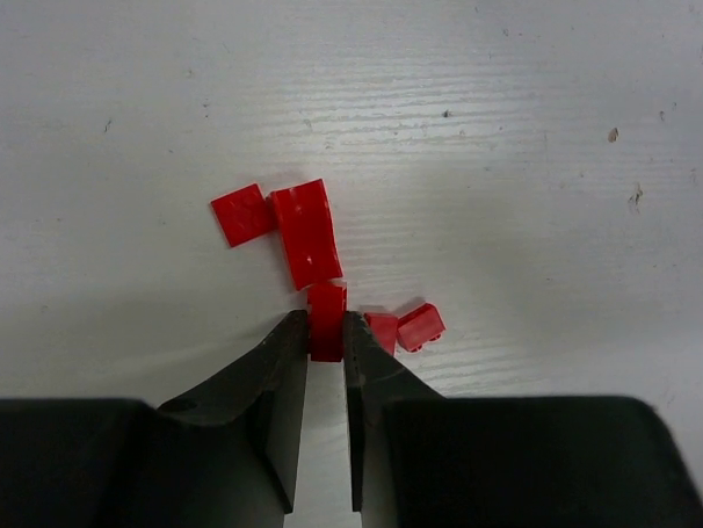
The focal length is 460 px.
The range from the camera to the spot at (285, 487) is 9.3 cm.
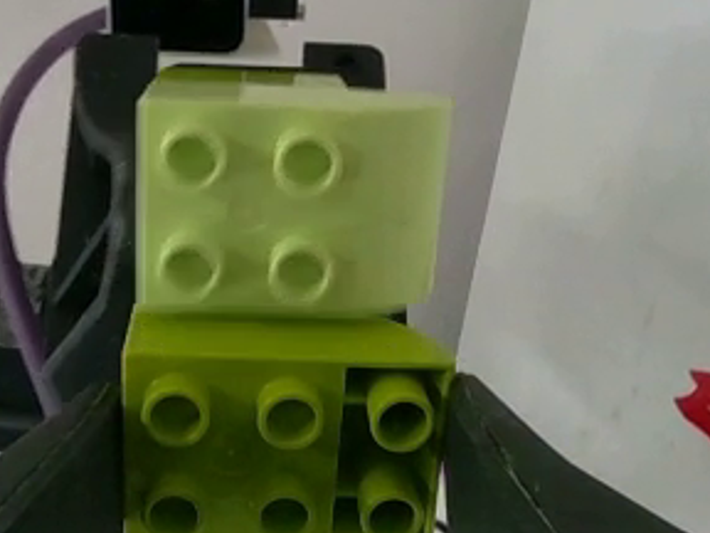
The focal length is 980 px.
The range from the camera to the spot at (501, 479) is 10.2 cm.
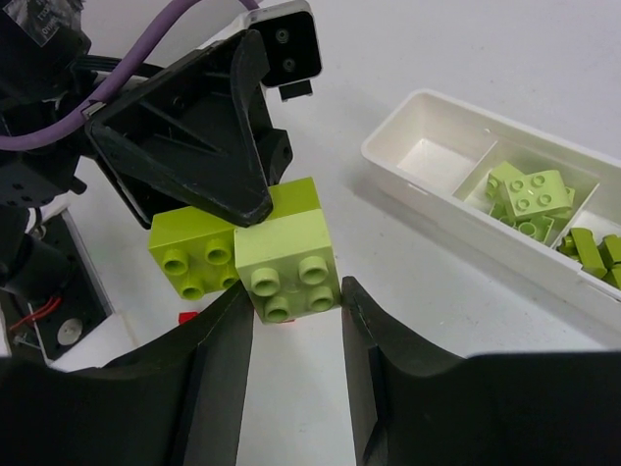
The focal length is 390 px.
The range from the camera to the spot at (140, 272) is 43.6 cm.
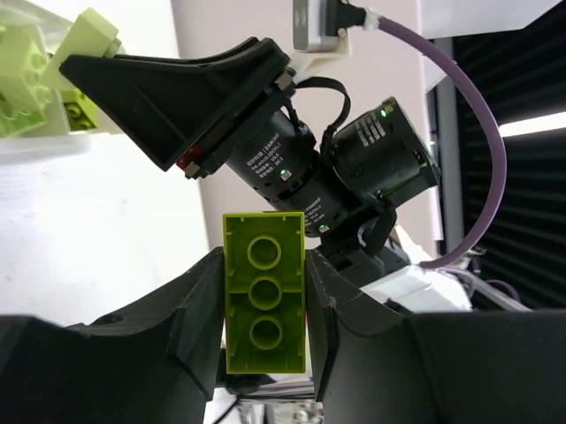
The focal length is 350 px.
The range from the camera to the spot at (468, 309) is 41.3 cm.
